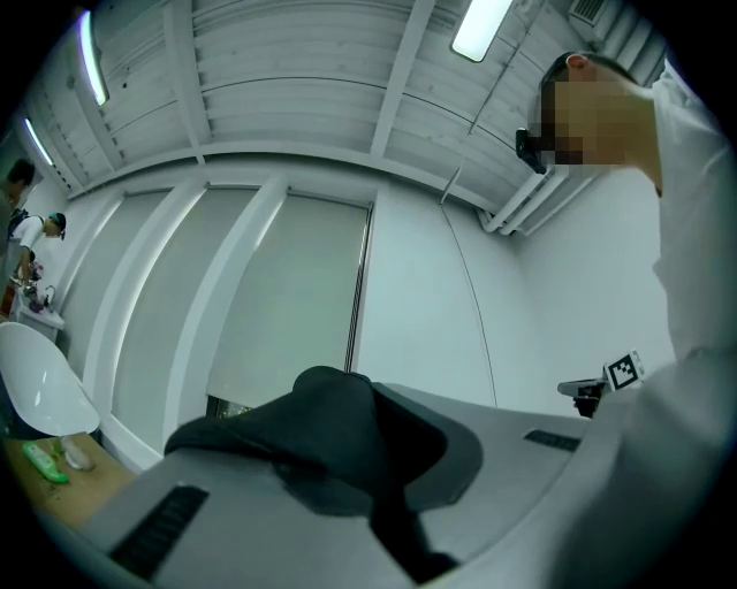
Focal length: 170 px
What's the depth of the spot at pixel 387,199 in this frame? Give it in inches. It's 49.4 inches away.
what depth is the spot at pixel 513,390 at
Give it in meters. I'd say 0.819 meters.
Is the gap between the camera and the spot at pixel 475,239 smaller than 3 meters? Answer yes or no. yes
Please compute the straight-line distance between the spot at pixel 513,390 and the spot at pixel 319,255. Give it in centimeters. They're about 154.2 centimeters apart.
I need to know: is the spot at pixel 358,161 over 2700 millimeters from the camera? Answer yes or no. no
